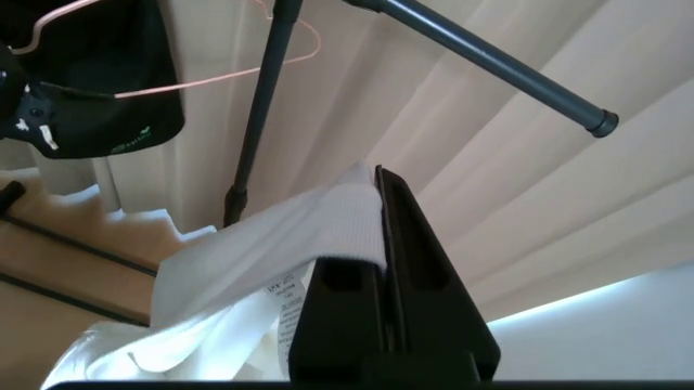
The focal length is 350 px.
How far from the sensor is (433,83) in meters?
0.634

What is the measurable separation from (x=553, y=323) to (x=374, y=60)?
104.0 centimetres

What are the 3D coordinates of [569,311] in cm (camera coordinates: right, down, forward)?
(70.3, 36.8, 109.3)

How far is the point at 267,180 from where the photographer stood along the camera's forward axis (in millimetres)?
992

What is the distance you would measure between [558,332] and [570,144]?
2.395 ft

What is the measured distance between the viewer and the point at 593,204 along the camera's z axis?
0.777m

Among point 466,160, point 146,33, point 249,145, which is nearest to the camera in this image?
point 249,145

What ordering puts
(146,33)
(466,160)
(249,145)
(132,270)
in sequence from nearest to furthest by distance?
(249,145), (146,33), (466,160), (132,270)

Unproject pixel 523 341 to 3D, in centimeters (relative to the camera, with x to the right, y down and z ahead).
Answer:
(62.3, 51.9, 122.5)

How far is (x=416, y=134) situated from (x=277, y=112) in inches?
12.06

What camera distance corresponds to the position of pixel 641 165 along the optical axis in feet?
2.184

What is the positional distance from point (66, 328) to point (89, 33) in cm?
95.7

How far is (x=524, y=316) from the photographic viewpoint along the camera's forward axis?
4.119ft

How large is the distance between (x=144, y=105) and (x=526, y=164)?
2.525 feet

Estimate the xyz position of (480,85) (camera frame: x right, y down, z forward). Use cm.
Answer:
(23.6, -19.2, 61.4)

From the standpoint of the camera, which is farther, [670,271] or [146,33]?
[670,271]

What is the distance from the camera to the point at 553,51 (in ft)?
1.773

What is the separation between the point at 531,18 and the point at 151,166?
106.3cm

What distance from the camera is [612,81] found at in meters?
0.555

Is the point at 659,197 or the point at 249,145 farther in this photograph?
the point at 659,197

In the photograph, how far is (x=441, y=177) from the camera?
2.690 feet

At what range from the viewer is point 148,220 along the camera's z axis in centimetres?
131.3
